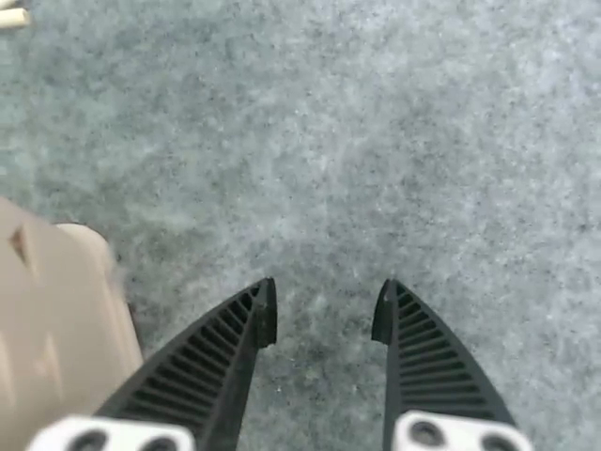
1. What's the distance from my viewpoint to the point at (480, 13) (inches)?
Roughly 6.8 in.
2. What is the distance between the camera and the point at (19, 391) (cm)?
Estimated at 7.8 cm.
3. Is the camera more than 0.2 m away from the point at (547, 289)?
no
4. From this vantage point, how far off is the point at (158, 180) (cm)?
It's about 15.2 cm away.
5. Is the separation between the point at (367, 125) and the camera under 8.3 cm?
no
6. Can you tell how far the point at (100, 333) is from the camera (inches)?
Roughly 4.6 in.
